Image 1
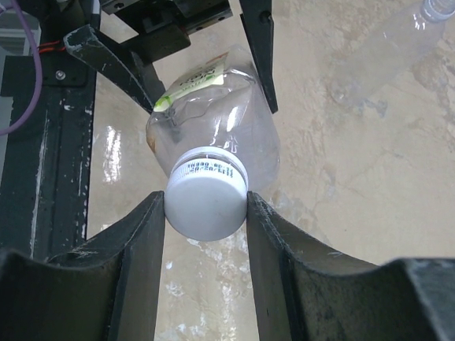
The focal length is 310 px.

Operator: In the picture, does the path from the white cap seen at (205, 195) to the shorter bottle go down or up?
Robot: Up
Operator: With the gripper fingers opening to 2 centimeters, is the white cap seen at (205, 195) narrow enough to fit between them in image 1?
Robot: Nope
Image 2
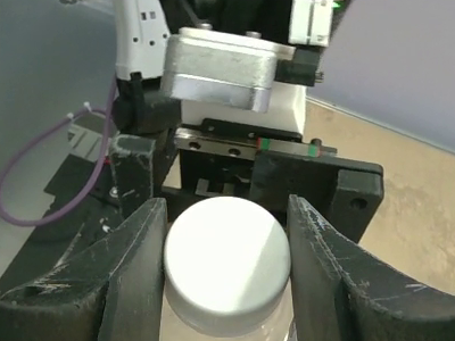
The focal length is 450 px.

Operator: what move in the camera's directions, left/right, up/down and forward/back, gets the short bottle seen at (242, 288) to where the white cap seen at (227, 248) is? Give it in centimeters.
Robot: Left by 0.4 centimeters; up by 1.0 centimeters; forward by 0.5 centimeters
